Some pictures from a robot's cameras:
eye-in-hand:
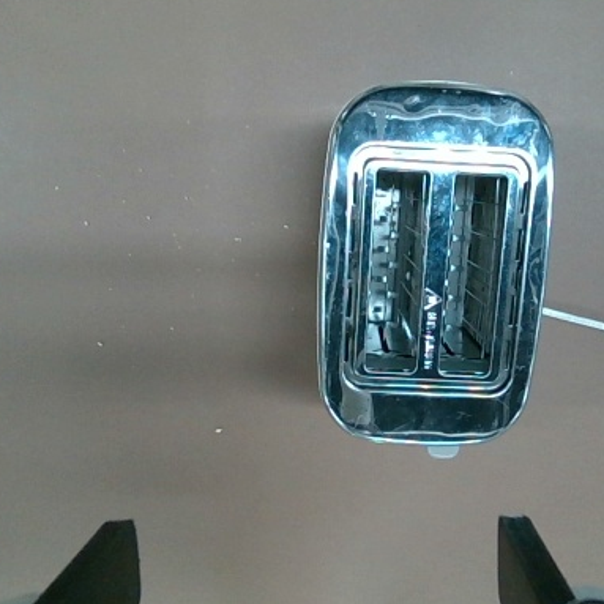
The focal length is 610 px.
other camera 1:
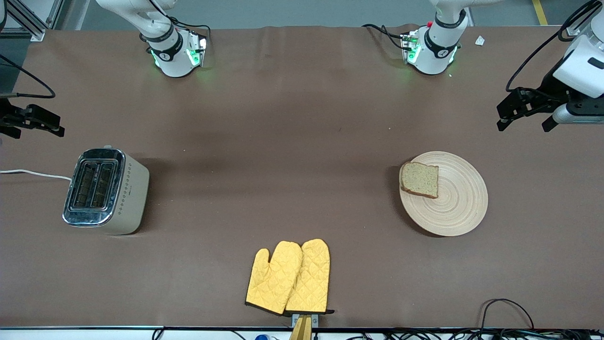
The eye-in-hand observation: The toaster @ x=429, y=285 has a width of six inches.
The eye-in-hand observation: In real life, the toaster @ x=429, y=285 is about ten inches long.
